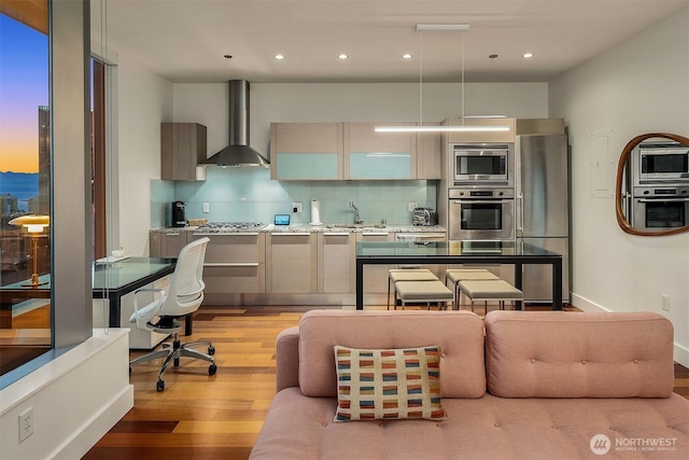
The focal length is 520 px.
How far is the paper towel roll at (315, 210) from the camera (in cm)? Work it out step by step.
Opposite edges: (316, 198), (315, 225)
Real span ≈ 31.5 cm
Apparent span = sqrt((316 - 315)^2 + (225 - 198)^2) = 27 px
Distance from the camera = focal length * real span / apparent span = 520 * 31.5 / 27 = 606.7 cm
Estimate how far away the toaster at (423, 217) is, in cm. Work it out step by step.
Opposite edges: (412, 216), (437, 216)
Real span ≈ 28.9 cm
Apparent span = 437 - 412 = 25 px
Distance from the camera = focal length * real span / apparent span = 520 * 28.9 / 25 = 601.1 cm
